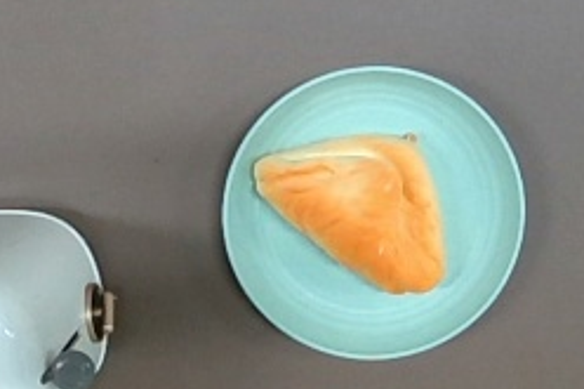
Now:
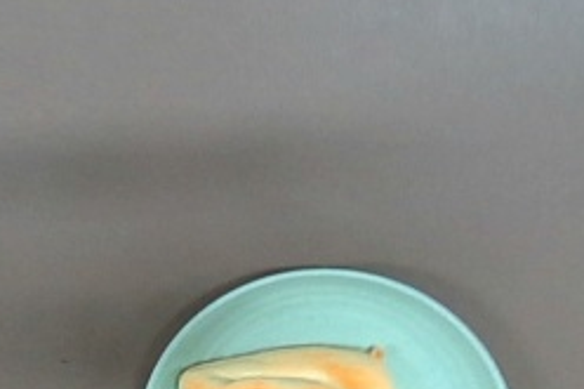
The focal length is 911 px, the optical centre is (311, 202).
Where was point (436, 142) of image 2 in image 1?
out of view
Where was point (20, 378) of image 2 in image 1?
[121, 175]
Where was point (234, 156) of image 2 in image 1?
out of view
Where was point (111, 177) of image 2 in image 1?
[192, 4]
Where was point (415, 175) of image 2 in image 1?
out of view
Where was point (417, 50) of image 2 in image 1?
out of view
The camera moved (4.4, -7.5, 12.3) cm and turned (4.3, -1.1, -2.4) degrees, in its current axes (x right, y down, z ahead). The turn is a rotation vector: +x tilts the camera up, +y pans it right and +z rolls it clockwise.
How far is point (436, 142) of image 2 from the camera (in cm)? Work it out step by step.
Same point in image 1: out of view, so can't triangulate
Depth ~ 47.3 cm
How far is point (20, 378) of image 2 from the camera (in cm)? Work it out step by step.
Same point in image 1: (121, 175)
Lens distortion: small
With the camera's turn undone = (121, 175) rotated by (-4.3, 1.1, 2.4) degrees = (139, 236)
Shift in y = 236 - 378 = -142 px
Pixels from centre = 236 - 202 = 34 px
Depth = (focal length * move down - pixels from centre * move ahead) / shift = (911 * (-7.5) - 34 * 12.3) / (-142) = (-6832.5 - 418.2) / (-142) = -7250.7 / (-142) = 51.1 cm
